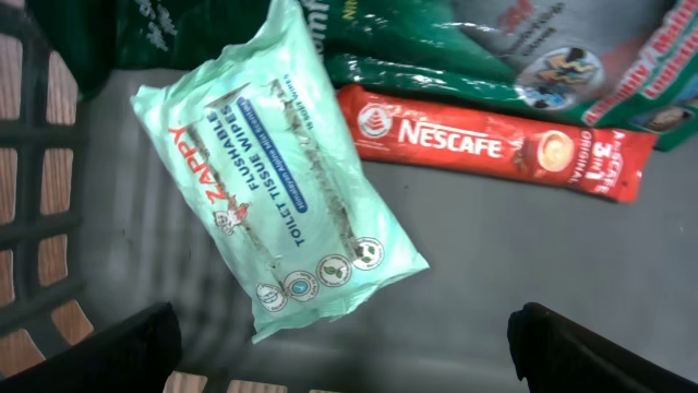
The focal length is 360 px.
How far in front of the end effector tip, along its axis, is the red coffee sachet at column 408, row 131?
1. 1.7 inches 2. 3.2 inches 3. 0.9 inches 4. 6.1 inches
2.
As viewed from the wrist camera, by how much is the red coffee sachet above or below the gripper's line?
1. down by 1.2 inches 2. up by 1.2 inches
2.
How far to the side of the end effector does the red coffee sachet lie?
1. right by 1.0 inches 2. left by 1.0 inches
1.
